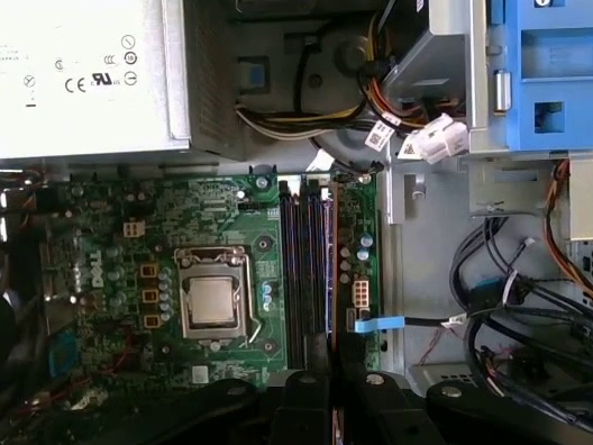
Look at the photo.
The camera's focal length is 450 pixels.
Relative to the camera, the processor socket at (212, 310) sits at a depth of 317 millimetres.
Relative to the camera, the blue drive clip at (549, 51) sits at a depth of 157 millimetres.
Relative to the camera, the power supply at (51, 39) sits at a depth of 166 millimetres.
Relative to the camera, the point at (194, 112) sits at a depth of 176 millimetres.
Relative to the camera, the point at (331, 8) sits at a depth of 287 millimetres.
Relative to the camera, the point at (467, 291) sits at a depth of 333 millimetres.
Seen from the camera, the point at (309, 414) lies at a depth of 95 millimetres.
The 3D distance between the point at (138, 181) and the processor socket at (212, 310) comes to 106 millimetres.
